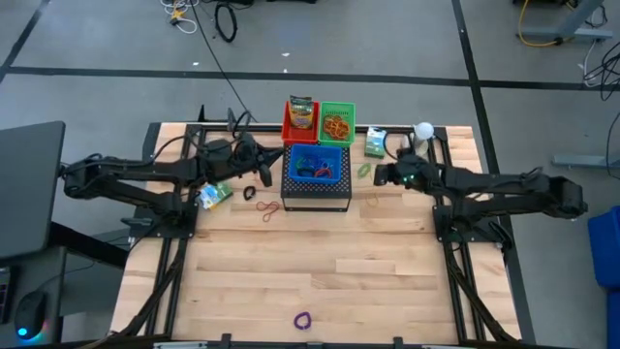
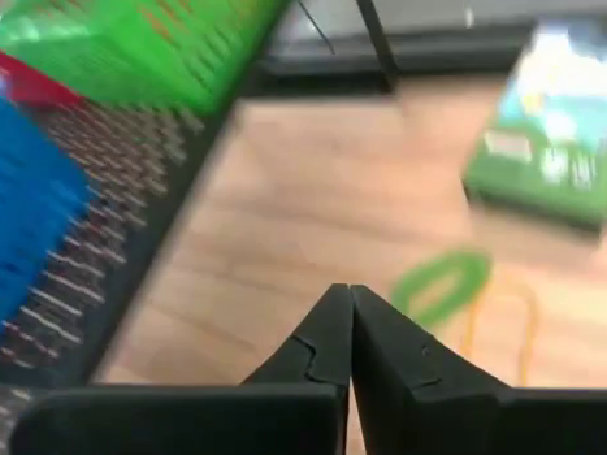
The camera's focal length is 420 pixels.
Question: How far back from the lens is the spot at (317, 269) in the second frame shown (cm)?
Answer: about 28.5 cm

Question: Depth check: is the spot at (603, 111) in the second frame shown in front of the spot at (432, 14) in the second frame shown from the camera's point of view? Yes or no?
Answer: yes

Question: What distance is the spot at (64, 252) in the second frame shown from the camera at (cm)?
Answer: about 18.1 cm

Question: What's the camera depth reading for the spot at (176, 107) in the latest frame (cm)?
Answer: about 18.2 cm

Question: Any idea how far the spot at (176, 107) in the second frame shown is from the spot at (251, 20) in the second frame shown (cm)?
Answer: about 4.9 cm

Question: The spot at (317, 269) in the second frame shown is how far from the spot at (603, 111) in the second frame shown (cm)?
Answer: about 18.7 cm

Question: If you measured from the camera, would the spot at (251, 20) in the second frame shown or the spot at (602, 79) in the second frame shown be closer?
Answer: the spot at (251, 20) in the second frame shown

